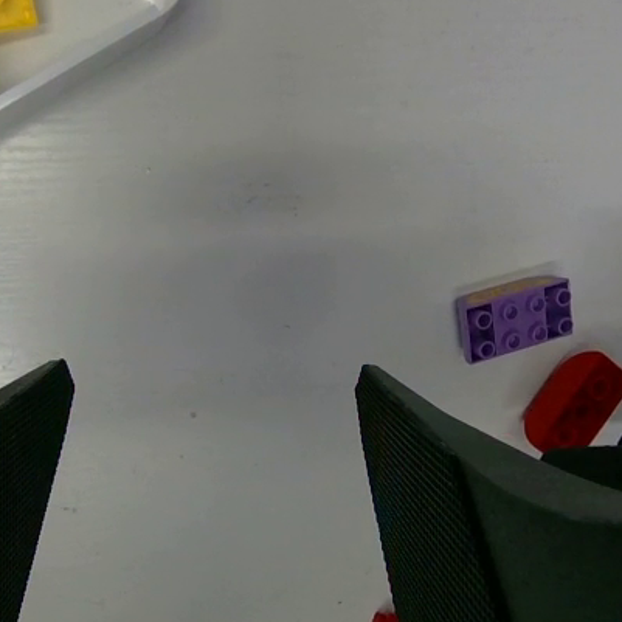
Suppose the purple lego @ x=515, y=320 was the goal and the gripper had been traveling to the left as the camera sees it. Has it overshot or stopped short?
Overshot.
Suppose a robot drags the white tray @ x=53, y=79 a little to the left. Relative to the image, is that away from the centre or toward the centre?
Away from the centre.
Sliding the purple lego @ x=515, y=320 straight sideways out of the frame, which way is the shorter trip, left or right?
Right.
